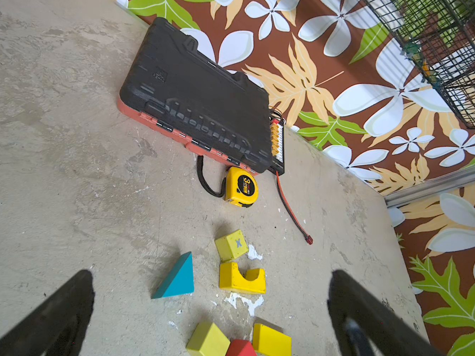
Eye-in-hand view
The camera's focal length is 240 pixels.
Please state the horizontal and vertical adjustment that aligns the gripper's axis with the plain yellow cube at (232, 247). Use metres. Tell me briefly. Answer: Shift 0.032 meters to the right and 0.167 meters down.
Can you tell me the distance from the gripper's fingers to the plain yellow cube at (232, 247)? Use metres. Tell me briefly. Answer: Distance is 0.241 meters.
